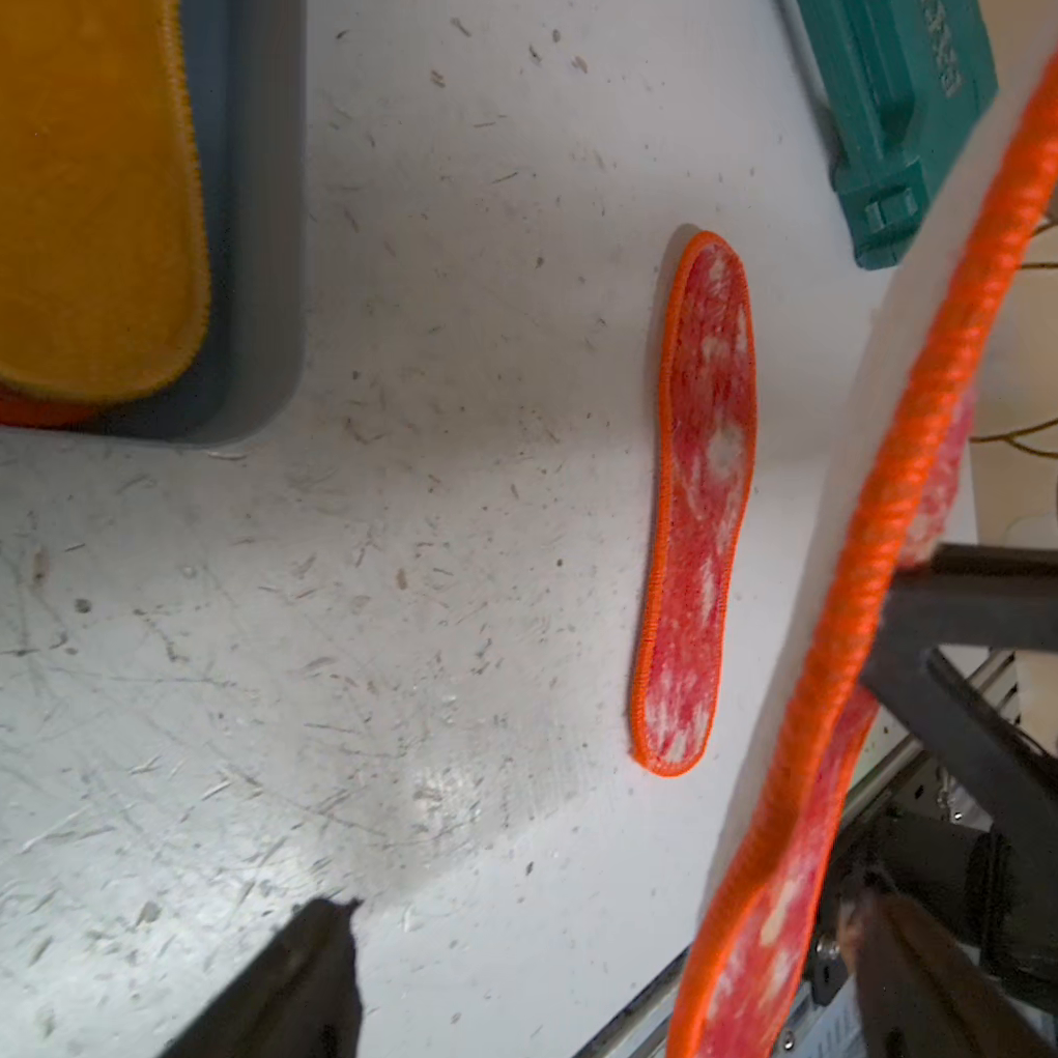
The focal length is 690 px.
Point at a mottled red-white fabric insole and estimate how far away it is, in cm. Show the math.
Position in the image: (709, 410)
Edges: (675, 775), (722, 240)
Span in pixels = sqrt((722 - 675)^2 + (775 - 240)^2) = 537 px
Physical span: about 24.3 cm
Depth = focal length * physical span / span in pixels = 690 * 24.3 / 537 = 31.2 cm
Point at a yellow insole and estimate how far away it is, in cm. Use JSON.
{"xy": [31, 169], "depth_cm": 15.5}
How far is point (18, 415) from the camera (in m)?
0.16
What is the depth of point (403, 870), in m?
0.23
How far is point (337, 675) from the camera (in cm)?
21.6
